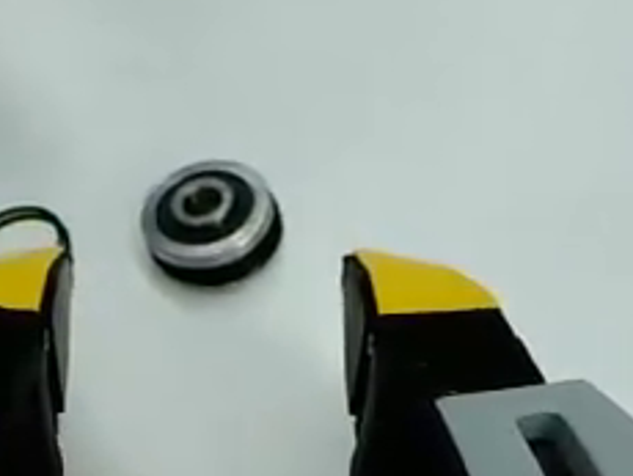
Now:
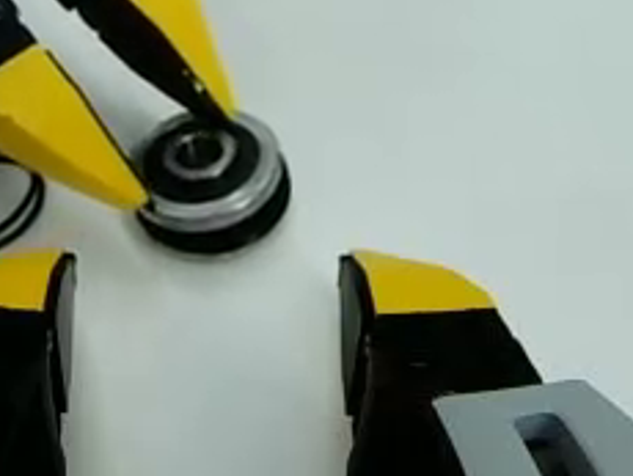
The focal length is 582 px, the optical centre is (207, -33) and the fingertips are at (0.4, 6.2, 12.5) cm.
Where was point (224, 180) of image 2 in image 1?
[225, 224]
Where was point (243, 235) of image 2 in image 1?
[244, 268]
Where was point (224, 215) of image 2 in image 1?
[226, 253]
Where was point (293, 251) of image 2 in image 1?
[289, 280]
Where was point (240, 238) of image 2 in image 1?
[242, 270]
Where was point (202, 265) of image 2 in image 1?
[208, 294]
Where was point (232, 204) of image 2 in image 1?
[233, 243]
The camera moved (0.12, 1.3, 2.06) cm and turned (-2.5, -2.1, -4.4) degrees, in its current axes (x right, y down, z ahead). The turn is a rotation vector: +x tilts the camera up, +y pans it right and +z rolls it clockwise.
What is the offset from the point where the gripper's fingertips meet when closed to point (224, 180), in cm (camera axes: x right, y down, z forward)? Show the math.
Match in image 1: (225, 224)
Lens distortion: too large to triangulate
Depth ≈ 13.9 cm
Right of the camera ≈ 0.4 cm
Down from the camera ≈ 5.3 cm
From the fingertips = (right, down, depth) − fingertips = (0.4, 5.3, 13.9) − (0.4, 6.2, 12.5) = (0.0, -0.9, 1.4) cm
Between the fingers? maybe
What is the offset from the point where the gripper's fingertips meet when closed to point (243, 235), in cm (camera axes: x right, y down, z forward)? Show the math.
Match in image 1: (244, 268)
Lens distortion: too large to triangulate
Depth ≈ 13.6 cm
Right of the camera ≈ 0.9 cm
Down from the camera ≈ 6.8 cm
From the fingertips = (right, down, depth) − fingertips = (0.9, 6.8, 13.6) − (0.4, 6.2, 12.5) = (0.5, 0.6, 1.1) cm
Between the fingers? maybe
